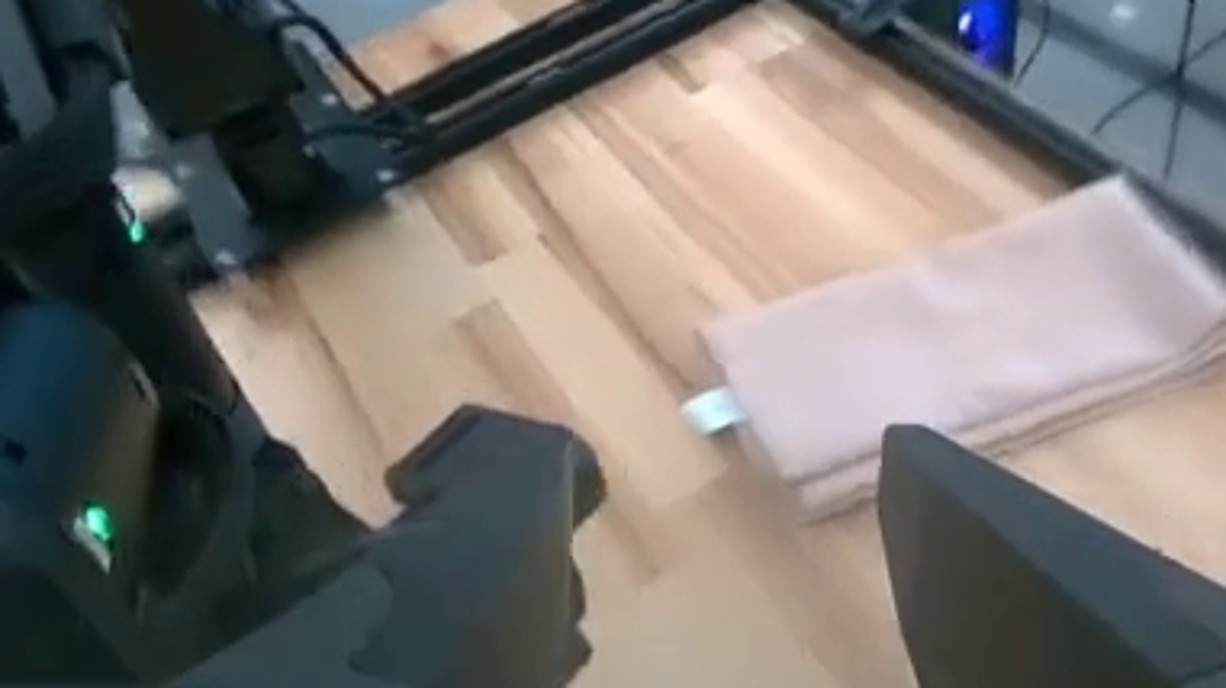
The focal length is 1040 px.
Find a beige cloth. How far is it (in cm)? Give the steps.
Pixel: (1060, 310)
Opposite edges: (743, 428), (1206, 261)
Size in the image = √((1206 - 743)² + (428 - 261)²) = 492 px
Actual size ≈ 23.2 cm
Depth = focal length × actual size / size in the image = 1040 × 23.2 / 492 = 49.0 cm
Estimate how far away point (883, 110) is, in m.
0.65
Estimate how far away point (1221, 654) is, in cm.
6.0
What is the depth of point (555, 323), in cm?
57.4
